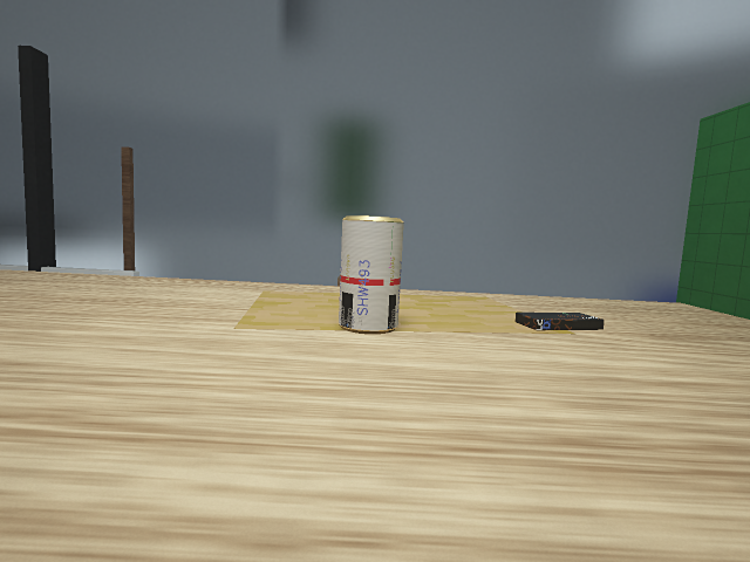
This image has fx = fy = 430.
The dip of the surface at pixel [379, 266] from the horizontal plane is 90°.
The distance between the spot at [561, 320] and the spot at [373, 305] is 9.3 in.
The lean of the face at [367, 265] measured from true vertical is 0°.
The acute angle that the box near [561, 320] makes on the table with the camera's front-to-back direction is 76°.
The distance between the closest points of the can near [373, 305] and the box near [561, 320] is 6.5 in.
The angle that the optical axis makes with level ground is 7°.
